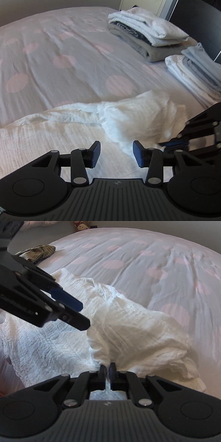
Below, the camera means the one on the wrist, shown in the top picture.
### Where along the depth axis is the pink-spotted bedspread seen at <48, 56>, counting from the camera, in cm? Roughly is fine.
Close to 34 cm.

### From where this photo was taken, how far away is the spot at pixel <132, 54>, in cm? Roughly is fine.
Close to 42 cm.

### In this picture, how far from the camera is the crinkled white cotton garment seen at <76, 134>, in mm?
Looks like 209 mm.

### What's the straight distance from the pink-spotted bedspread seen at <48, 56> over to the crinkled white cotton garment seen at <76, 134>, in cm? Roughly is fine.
My estimate is 28 cm.

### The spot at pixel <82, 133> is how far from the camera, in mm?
Close to 212 mm.

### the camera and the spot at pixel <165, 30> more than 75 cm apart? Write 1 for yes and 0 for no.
0

